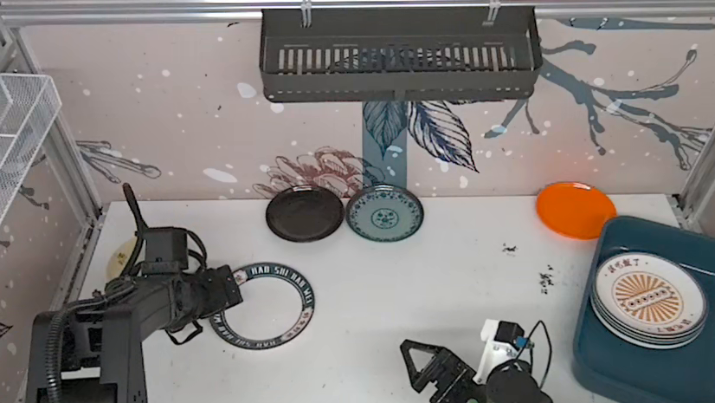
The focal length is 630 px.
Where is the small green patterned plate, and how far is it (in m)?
(379, 211), 1.211 m
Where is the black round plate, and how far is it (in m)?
(303, 216), 1.308 m
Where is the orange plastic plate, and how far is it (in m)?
(580, 211), 1.205 m
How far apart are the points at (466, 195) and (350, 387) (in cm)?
47.7
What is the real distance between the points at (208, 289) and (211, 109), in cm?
34.5
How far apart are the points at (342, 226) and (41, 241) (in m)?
0.533
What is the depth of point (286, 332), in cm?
103.2
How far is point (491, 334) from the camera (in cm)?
81.5
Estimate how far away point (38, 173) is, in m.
1.115
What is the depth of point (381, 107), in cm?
112.0
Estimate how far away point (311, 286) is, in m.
1.088
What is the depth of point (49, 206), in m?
1.138
